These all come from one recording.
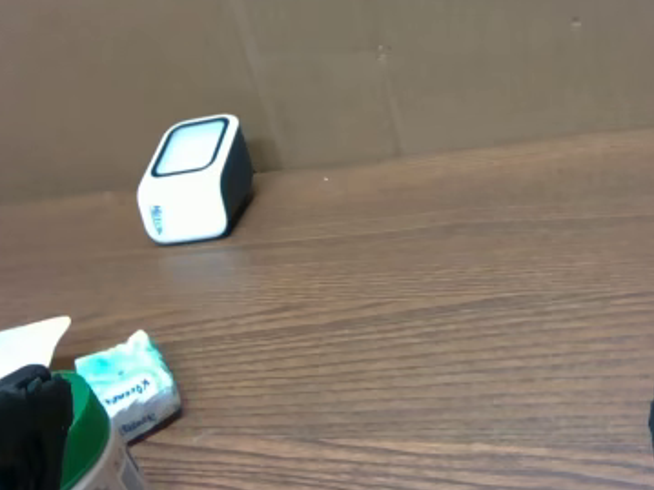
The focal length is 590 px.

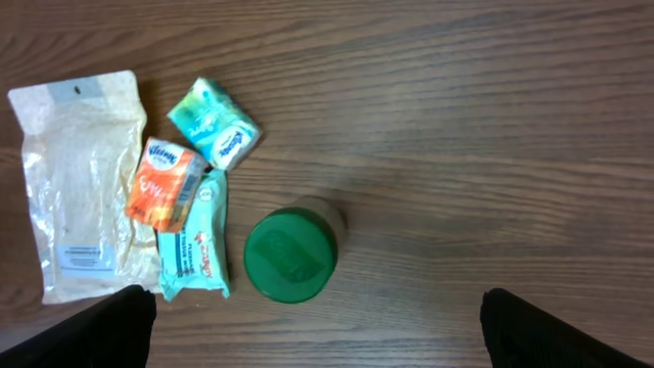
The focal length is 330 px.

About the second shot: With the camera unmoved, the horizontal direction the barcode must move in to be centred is right.
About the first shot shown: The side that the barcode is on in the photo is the left.
